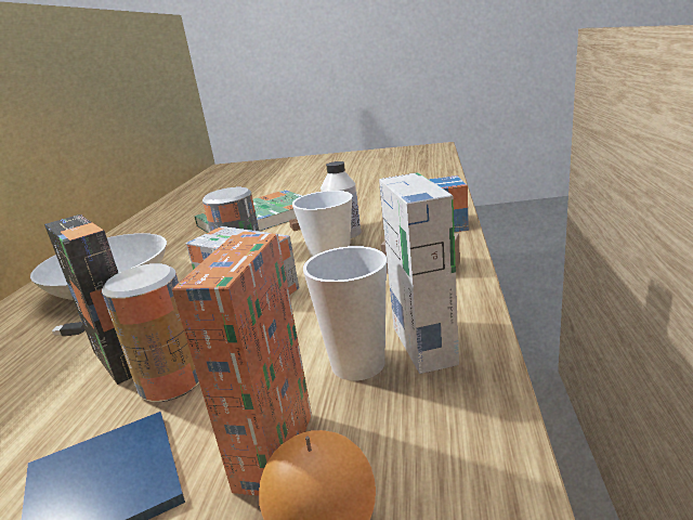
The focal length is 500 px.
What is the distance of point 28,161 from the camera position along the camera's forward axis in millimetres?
831

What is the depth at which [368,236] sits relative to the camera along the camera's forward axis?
2.698 ft

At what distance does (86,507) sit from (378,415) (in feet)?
0.765

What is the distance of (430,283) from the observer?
439mm

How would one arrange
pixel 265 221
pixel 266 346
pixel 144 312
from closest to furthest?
pixel 266 346, pixel 144 312, pixel 265 221

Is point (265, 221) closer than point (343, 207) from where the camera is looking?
No

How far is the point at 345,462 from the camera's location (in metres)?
0.304

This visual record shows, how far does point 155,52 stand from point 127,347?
3.383ft

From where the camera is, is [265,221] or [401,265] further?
[265,221]

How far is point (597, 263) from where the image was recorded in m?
1.241

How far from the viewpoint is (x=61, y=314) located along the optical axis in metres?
0.692

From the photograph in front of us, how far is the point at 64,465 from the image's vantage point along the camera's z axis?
1.337 feet

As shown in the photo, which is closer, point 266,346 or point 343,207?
point 266,346

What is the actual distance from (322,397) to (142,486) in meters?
0.163

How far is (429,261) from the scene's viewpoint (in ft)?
1.413

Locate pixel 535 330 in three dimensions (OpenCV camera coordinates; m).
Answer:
(0.739, 0.278, 1.944)

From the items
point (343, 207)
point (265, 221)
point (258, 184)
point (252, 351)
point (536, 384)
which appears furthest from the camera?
point (536, 384)

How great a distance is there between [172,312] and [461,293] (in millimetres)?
338

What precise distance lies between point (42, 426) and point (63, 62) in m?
0.734

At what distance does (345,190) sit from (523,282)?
1.745m

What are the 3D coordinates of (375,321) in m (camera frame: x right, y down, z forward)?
(0.026, 0.056, 0.453)

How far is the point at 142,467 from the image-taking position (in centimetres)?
39.5

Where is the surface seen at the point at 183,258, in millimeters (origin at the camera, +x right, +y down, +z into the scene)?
(-274, -3, 834)
